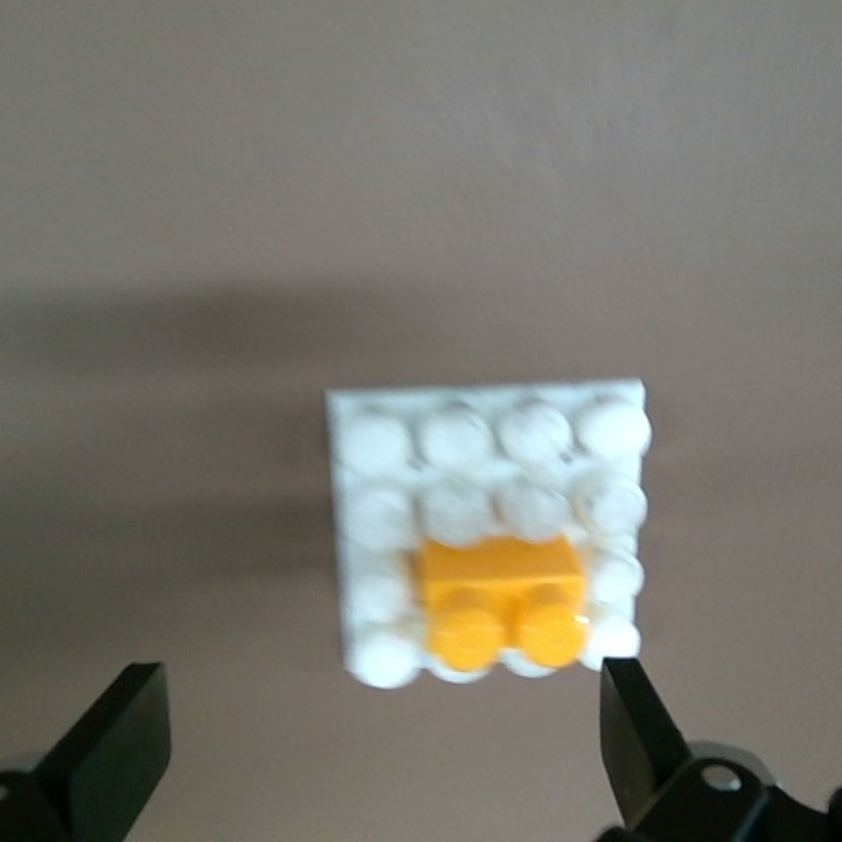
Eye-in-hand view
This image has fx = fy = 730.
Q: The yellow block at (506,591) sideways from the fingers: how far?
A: Right 1.5 in
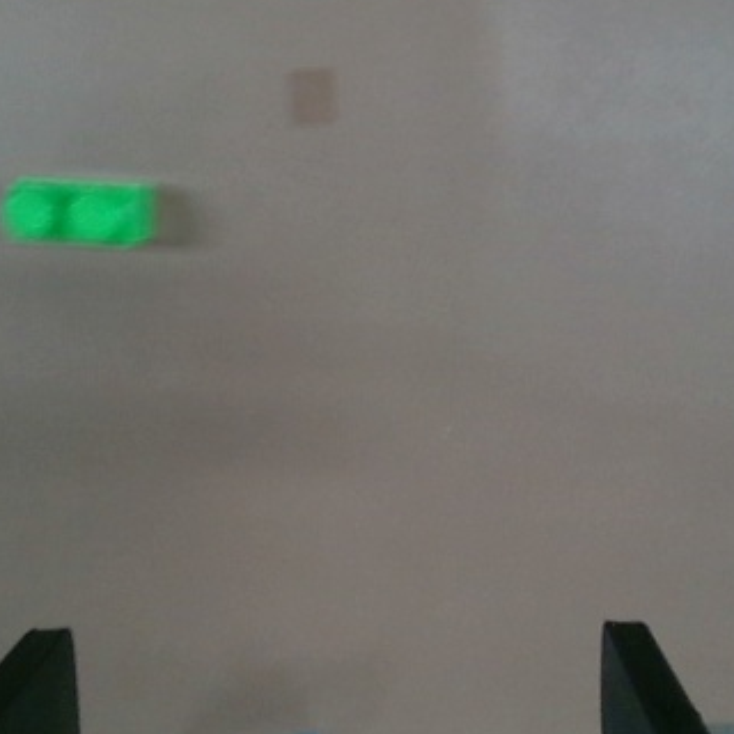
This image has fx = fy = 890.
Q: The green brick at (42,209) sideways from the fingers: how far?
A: Left 6.7 in
